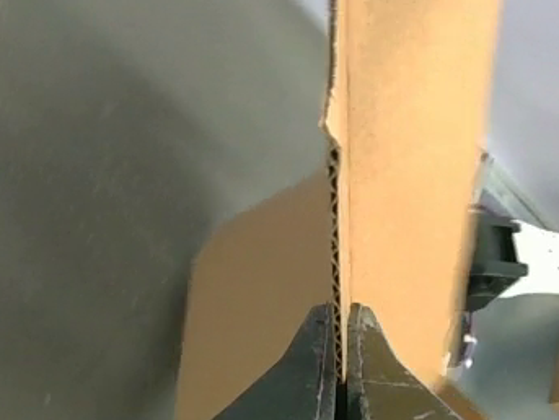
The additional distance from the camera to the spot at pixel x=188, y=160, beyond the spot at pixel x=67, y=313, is 4.9 in.
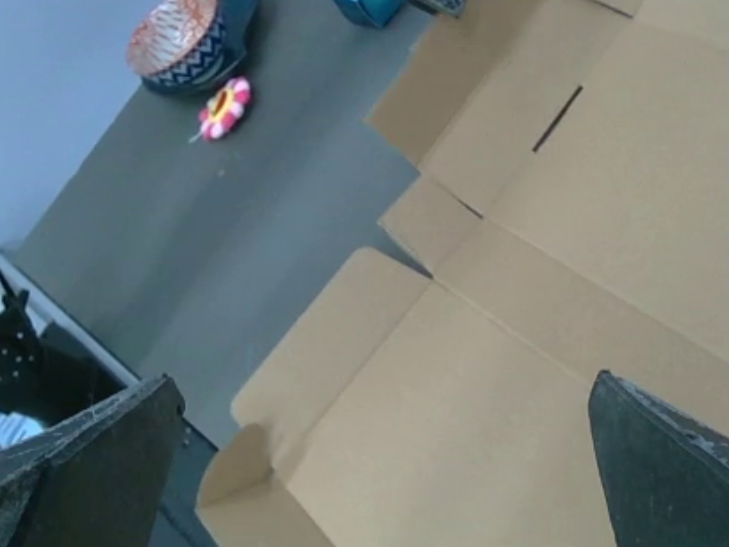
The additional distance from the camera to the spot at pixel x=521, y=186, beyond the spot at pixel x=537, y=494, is 4.2 in.
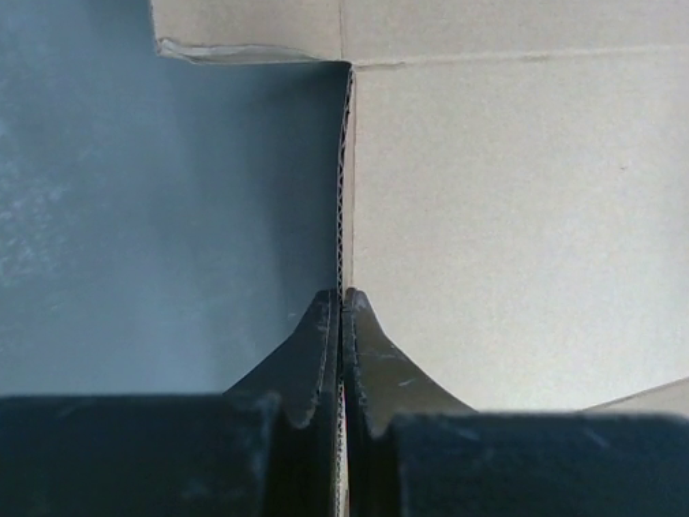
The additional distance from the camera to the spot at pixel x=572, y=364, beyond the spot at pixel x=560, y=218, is 1.8 in.
